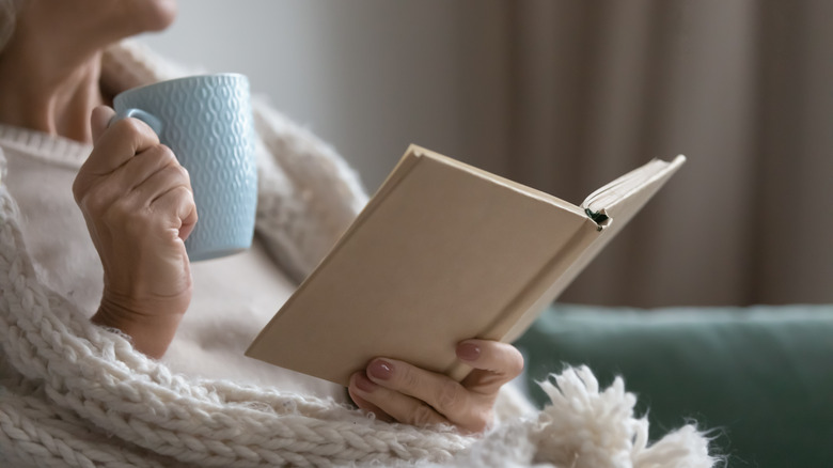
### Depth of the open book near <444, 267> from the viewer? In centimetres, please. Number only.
67.5

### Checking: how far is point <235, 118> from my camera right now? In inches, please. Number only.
30.8

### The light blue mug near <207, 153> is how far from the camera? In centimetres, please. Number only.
77.2

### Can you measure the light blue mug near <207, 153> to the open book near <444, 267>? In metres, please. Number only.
0.193

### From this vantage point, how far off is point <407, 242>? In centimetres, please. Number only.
65.5

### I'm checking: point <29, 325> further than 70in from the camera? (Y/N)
N.

